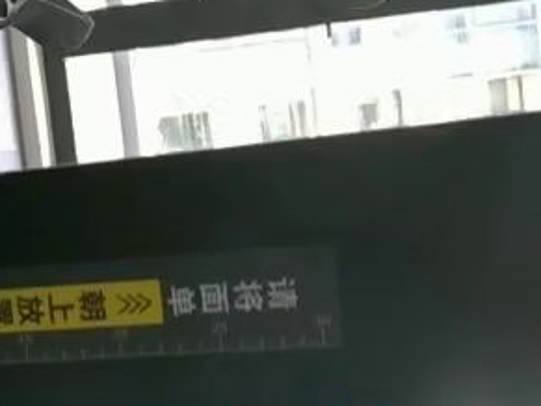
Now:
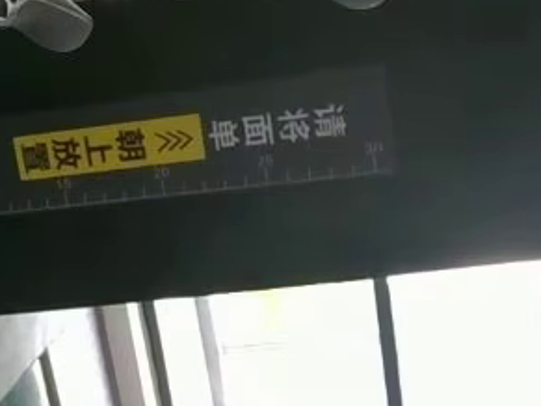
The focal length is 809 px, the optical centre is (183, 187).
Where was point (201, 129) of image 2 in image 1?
[161, 294]
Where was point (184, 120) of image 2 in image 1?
[145, 284]
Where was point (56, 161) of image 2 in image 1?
[20, 316]
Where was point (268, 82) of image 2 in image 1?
[226, 253]
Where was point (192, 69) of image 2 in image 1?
[154, 236]
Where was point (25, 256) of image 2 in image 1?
out of view
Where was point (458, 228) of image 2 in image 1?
[402, 400]
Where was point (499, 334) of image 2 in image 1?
out of view
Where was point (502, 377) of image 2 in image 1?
out of view
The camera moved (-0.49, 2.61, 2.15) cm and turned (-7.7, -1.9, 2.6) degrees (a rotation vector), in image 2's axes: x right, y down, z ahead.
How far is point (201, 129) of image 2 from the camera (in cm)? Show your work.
In image 1: (161, 294)
Lens distortion: small
Without the rotation = (161, 294) rotated by (7.7, 1.9, -2.6) degrees = (190, 185)
Disparity in y = 185 - 129 = 56 px
Pixels from centre = 185 - 187 = -2 px
Depth = (focal length * move down - pixels from centre * move ahead) / disparity = (809 * 2.61 - (-2) * 2.15) / 56 = (2111.49 - (-4.3)) / 56 = 2115.79 / 56 = 37.8 cm
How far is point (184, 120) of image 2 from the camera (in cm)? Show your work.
In image 1: (145, 284)
Lens distortion: small
Without the rotation = (145, 284) rotated by (7.7, 1.9, -2.6) degrees = (174, 176)
Disparity in y = 176 - 120 = 56 px
Pixels from centre = 176 - 187 = -11 px
Depth = (focal length * move down - pixels from centre * move ahead) / disparity = (809 * 2.61 - (-11) * 2.15) / 56 = (2111.49 - (-23.65)) / 56 = 2135.14 / 56 = 38.1 cm
